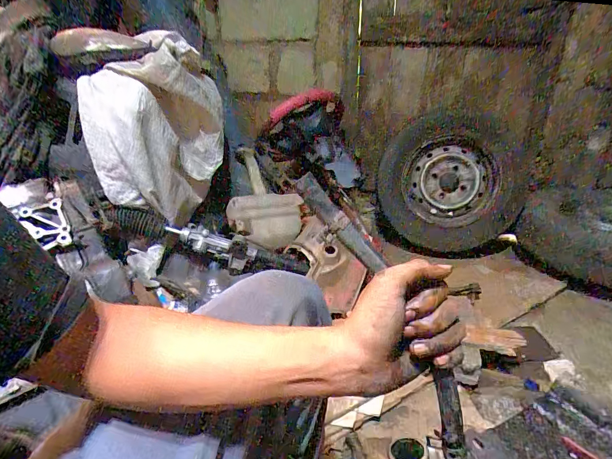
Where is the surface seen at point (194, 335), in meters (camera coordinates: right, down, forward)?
(-0.101, 0.096, 0.313)

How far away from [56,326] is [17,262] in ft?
0.19

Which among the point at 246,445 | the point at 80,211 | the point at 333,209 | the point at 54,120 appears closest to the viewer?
the point at 246,445

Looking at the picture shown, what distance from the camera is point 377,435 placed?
74.9 cm

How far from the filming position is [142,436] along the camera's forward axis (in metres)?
0.33

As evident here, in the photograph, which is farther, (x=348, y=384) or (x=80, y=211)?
(x=80, y=211)

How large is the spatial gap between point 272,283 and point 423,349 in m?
0.80

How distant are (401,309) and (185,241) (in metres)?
0.88

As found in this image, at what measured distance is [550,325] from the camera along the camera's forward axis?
3.429 ft

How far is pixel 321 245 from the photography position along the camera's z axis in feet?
3.39

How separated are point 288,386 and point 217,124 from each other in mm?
844

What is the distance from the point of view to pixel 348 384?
0.27 meters

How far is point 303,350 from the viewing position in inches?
10.99

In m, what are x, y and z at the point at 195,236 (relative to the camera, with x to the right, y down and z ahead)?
(-0.325, 0.020, 1.018)

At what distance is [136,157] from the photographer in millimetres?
893

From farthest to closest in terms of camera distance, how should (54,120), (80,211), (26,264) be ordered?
(54,120) → (80,211) → (26,264)

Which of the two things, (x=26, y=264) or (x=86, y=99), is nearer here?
(x=26, y=264)

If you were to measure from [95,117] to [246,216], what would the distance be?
0.48m

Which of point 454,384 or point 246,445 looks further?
point 246,445

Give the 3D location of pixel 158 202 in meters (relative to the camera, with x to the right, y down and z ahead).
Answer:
(-0.422, -0.078, 0.985)

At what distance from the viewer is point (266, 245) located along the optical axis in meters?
1.05

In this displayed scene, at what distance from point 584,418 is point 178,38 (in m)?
1.01

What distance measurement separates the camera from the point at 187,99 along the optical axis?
0.90 meters
